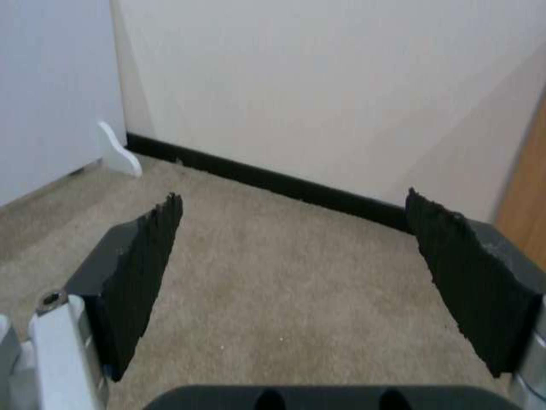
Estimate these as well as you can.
Estimate how far point [61, 112] lies from point [484, 210] in the physical scene.
=> Around 1.071 meters.
How far does point [401, 143] lie from the point of view of this shot?
=> Around 0.674 meters.
which one closer to camera, point [454, 332] or point [61, 112]?
=> Point [454, 332].
Can you see whether point [515, 37] or point [484, 210] is farther from the camera?
=> Point [484, 210].
What distance is there between point [454, 332] and point [401, 143]?
=> Around 0.332 meters.
the depth at point [15, 138]?
=> Around 0.613 meters.
how far away is point [454, 43] from the camera in this shot
=> Around 0.566 meters.
How distant is point [515, 37] from point [15, 138]?
=> Around 1.049 meters.
